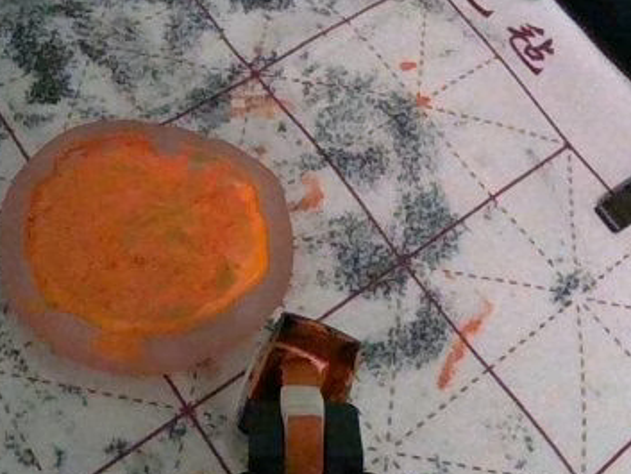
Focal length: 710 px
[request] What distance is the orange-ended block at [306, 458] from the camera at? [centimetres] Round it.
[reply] 15
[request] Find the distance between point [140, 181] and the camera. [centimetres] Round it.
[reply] 25
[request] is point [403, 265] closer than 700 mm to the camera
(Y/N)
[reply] Y.
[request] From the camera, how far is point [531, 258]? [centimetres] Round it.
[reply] 28
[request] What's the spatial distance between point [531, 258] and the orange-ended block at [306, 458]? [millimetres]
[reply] 161
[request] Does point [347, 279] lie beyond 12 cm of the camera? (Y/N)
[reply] Y.
